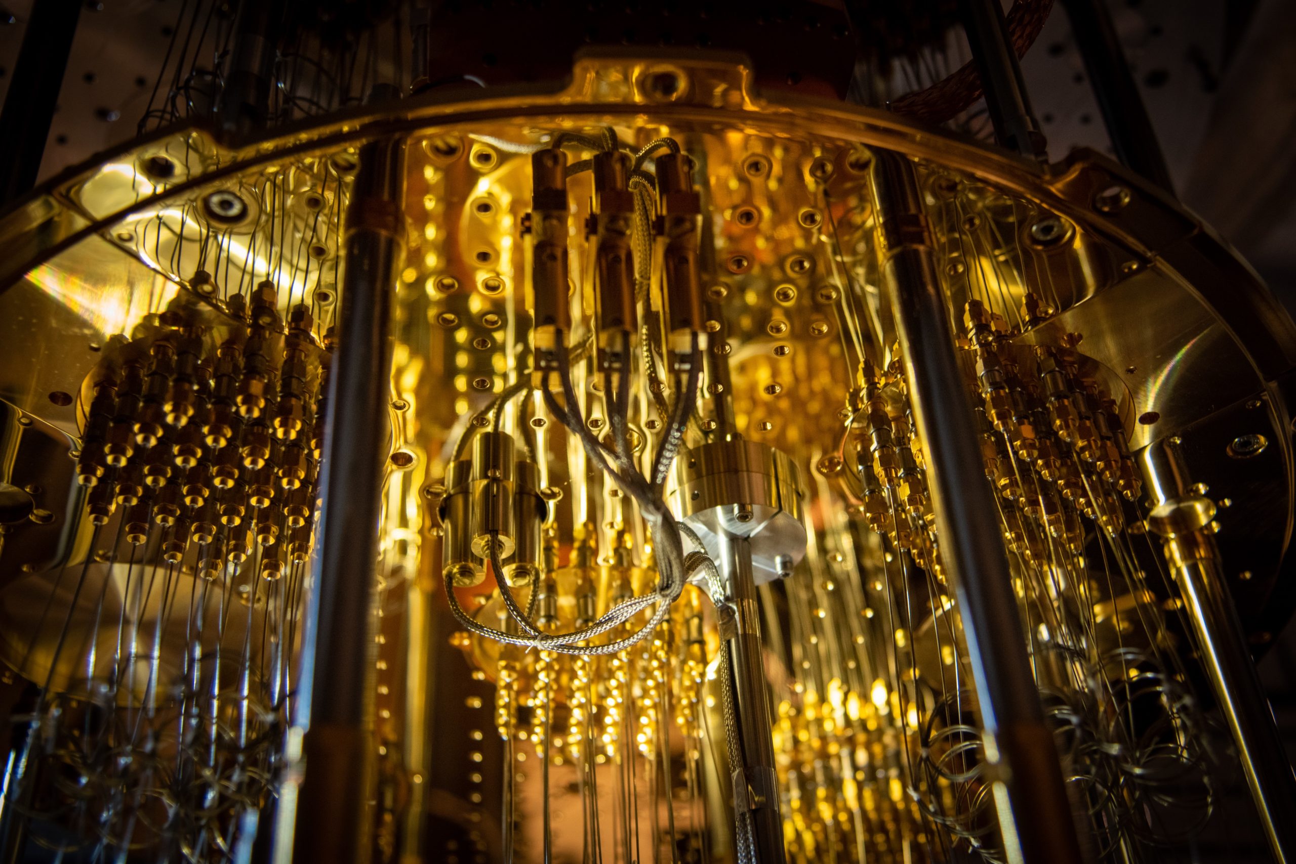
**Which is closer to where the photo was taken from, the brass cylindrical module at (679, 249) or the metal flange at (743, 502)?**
the brass cylindrical module

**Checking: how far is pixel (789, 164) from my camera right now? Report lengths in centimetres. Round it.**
approximately 53 cm

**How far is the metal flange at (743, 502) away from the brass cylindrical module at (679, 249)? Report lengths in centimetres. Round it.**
approximately 12 cm

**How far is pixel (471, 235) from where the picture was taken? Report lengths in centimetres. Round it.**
approximately 56 cm

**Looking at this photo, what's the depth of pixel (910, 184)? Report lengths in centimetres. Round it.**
approximately 51 cm

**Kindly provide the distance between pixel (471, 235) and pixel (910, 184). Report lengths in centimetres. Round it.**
approximately 15 cm

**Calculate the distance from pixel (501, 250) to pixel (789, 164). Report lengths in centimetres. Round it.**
approximately 11 cm

